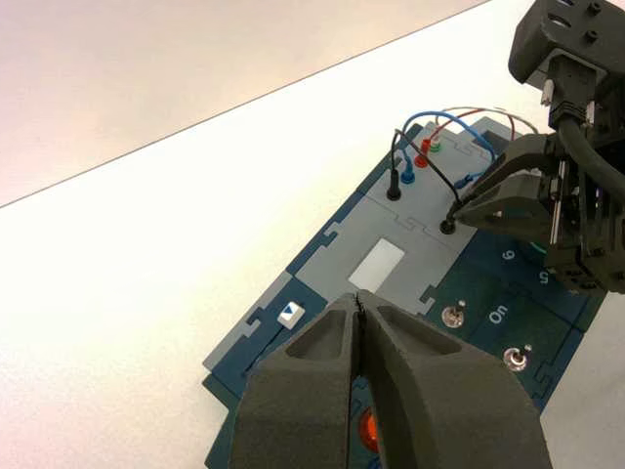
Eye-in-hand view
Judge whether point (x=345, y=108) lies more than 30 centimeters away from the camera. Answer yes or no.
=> yes
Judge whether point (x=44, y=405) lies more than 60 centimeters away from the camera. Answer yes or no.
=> no
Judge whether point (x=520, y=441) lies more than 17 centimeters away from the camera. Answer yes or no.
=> no
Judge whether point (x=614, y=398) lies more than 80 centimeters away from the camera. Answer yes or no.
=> no
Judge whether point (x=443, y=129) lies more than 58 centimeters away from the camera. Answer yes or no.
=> no
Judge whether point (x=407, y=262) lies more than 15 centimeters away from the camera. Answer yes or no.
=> yes
